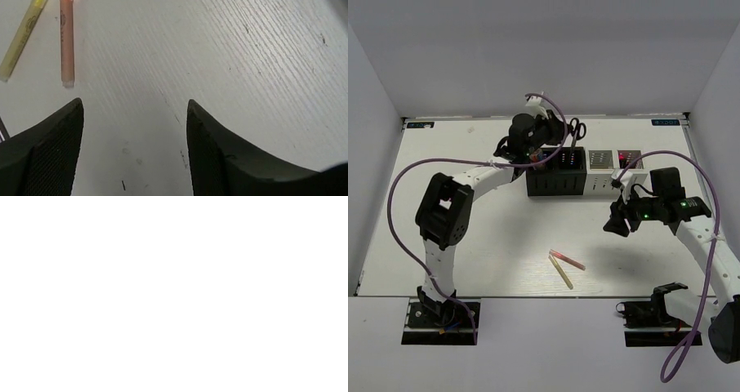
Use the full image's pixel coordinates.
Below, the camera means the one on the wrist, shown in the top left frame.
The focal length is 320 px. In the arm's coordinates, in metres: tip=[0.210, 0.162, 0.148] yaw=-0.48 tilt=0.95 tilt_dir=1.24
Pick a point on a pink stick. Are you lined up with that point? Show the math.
Pink stick: at (66, 30)
Where the gripper would land if lowered vertically: (170, 98)
Offset right in the picture: about -0.098 m
Offset up in the picture: about 0.062 m
Picture right, in the arm's axes = (cos(yaw), sin(yaw)) = (cos(-0.48), sin(-0.48)) = (0.887, -0.462)
Picture up, in the arm's axes = (-sin(yaw), cos(yaw)) = (0.462, 0.887)
Move = offset right * picture right + offset up * picture up = -0.098 * (0.887, -0.462) + 0.062 * (0.462, 0.887) = (-0.058, 0.100) m
Goal = tip + move = (0.210, 0.162) + (-0.058, 0.100) = (0.152, 0.262) m
Length of the move = sqrt((-0.058)^2 + 0.100^2) = 0.116 m
Lined up (within 0.02 m)? 0.116 >= 0.02, so no
